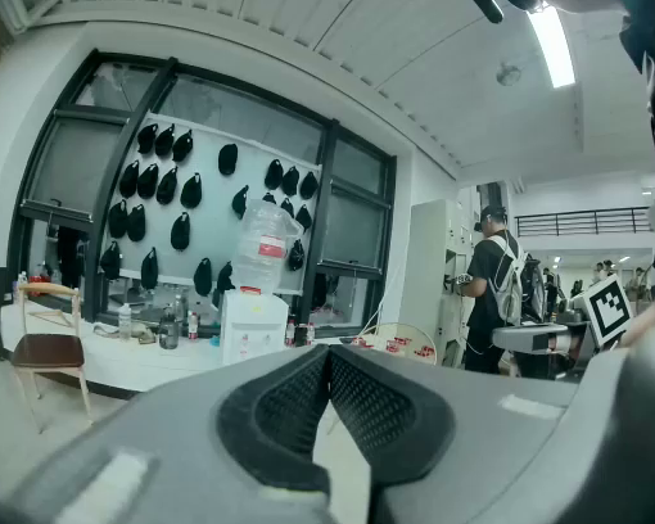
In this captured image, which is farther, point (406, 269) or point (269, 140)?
point (406, 269)

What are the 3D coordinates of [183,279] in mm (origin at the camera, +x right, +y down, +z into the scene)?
(-1038, 138, 1196)

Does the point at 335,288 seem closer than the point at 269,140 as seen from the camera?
No

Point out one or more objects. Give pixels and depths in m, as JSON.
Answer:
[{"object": "dispenser", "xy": [254, 325], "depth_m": 0.860}]

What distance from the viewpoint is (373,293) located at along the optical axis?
2201 millimetres

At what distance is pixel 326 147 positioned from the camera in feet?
5.482

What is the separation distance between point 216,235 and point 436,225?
74.32 inches

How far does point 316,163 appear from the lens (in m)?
1.722

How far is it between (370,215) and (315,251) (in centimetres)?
81.7

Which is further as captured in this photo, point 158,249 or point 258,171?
point 258,171

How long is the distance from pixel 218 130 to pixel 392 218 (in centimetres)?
193.0

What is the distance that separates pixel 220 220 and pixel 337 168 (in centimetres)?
122.8

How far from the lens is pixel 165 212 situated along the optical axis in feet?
3.585

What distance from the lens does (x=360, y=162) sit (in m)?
2.005

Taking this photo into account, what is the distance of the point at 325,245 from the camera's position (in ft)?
5.796

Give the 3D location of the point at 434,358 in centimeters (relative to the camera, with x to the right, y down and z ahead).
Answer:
(85.2, 78.2, 135.6)

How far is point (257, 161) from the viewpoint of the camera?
1.408 meters

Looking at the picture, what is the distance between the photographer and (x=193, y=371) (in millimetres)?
959
